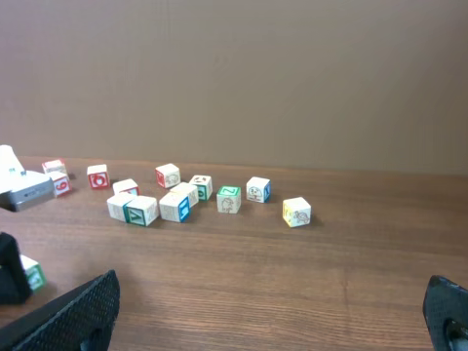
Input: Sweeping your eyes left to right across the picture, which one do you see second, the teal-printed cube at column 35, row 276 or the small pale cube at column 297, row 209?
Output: The small pale cube
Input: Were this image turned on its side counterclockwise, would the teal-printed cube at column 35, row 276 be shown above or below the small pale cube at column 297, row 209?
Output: Below
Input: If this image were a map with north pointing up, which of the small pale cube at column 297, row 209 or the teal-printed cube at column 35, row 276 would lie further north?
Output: The small pale cube
